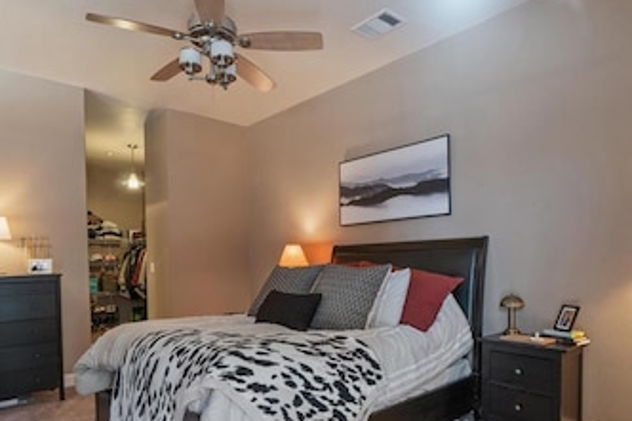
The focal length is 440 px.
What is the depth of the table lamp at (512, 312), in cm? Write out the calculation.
Opposite edges: (512, 293), (512, 334)
Physical span ≈ 27.9 cm
Span in pixels = 334 - 293 = 41 px
Distance = focal length * physical span / span in pixels = 440 * 27.9 / 41 = 299.4 cm
